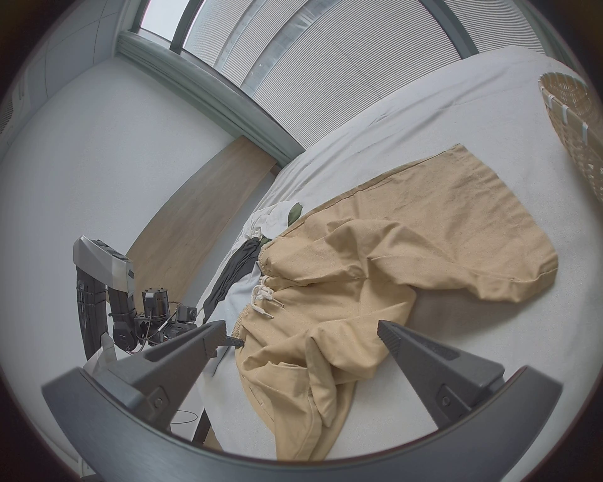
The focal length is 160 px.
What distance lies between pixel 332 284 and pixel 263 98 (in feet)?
4.82

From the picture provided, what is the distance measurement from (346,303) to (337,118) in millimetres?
1248

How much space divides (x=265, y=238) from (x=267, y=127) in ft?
3.44

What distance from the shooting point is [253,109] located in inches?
38.50

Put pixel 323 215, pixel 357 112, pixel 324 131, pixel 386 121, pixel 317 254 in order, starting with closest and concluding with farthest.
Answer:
pixel 317 254 → pixel 323 215 → pixel 386 121 → pixel 357 112 → pixel 324 131

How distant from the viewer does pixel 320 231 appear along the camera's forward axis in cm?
27.1

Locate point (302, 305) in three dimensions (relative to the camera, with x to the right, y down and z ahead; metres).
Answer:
(0.002, 0.092, 0.224)

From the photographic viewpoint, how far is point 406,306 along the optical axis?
10.5 centimetres

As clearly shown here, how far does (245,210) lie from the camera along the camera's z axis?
1134mm

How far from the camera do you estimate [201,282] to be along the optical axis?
2.707ft

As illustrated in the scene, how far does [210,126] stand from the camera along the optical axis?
3.532 feet

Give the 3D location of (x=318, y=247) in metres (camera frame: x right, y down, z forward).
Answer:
(0.025, 0.008, 0.229)

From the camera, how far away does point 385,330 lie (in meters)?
0.08

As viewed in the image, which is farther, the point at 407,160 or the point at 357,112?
the point at 357,112

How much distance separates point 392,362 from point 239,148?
4.785 ft

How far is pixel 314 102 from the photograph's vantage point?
3.047 feet

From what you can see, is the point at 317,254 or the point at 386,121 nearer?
the point at 317,254

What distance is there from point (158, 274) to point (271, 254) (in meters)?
0.82

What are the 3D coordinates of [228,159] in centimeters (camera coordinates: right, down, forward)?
(-54.0, -61.5, 107.3)

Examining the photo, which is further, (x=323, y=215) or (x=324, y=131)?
(x=324, y=131)

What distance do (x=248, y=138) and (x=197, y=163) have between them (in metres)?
0.48

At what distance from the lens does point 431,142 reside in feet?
0.72

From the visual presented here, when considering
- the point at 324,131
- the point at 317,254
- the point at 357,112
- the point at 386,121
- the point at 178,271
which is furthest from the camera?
the point at 324,131
